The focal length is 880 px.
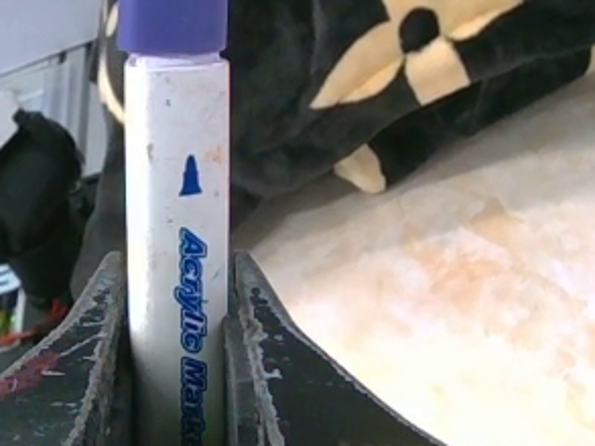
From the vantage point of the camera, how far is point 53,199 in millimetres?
564

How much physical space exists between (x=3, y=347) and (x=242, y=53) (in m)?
0.278

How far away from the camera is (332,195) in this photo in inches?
24.55

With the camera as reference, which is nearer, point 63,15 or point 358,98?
point 358,98

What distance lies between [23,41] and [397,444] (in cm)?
84.6

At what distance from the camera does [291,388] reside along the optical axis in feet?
0.298

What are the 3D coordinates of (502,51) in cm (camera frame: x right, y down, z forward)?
(11.9, -10.1, 52.1)

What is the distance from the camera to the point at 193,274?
0.107m

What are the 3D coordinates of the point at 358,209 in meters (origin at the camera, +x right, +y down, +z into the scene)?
(0.040, -0.010, 0.607)

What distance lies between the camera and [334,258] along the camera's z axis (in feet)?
1.927

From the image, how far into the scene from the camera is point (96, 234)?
549 millimetres

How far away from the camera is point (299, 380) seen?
94 millimetres

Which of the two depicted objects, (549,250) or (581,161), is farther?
(581,161)

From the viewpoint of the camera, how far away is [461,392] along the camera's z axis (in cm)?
49.8

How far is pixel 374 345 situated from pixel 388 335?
1.0 cm

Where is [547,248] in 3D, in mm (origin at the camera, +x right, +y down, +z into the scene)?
(147, 14, 541)

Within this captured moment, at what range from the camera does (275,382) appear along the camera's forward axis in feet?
0.303

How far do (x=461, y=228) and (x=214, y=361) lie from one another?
1.554 feet

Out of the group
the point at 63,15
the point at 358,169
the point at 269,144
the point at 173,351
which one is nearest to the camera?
the point at 173,351

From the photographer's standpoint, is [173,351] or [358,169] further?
[358,169]

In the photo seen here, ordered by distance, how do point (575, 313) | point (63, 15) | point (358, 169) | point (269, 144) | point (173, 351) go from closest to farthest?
1. point (173, 351)
2. point (575, 313)
3. point (269, 144)
4. point (358, 169)
5. point (63, 15)

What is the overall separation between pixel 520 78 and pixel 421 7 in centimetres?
9.7

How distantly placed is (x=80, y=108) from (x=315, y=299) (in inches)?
13.38
